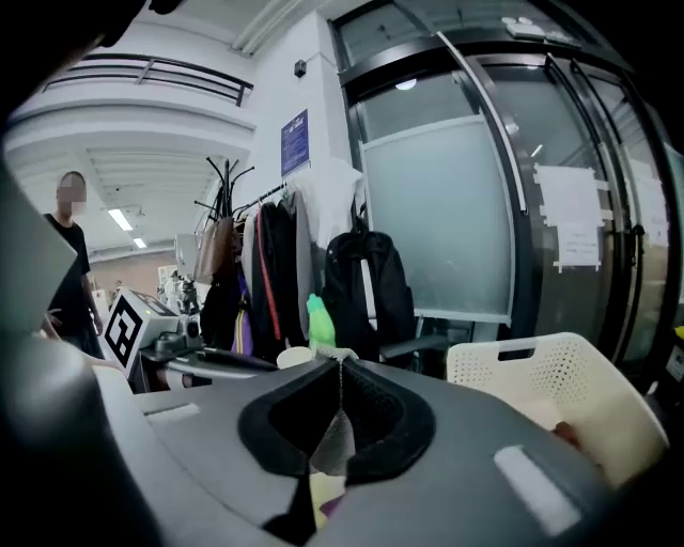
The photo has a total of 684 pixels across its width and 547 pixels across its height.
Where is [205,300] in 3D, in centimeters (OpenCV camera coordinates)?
(-67.3, 11.7, 65.8)

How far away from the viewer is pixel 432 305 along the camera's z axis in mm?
961

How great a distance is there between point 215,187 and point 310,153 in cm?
63.6

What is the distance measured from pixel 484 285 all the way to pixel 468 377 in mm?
838

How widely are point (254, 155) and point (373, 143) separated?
1.108 meters

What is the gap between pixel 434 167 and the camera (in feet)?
2.631

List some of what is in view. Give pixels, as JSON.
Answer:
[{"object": "person", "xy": [74, 269]}]

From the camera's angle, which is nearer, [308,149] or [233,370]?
[233,370]

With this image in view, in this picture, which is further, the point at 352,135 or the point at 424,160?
the point at 352,135

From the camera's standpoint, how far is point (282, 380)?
0.226ft

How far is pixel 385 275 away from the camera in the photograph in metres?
0.513

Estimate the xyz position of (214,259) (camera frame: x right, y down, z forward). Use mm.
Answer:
(-550, -78, 590)

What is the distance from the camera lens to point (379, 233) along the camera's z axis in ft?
1.934

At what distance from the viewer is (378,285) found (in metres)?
0.511

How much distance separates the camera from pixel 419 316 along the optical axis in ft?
3.316

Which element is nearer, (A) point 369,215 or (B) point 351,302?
(B) point 351,302

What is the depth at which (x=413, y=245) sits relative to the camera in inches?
38.32

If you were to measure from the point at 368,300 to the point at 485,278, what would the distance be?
77.6 centimetres
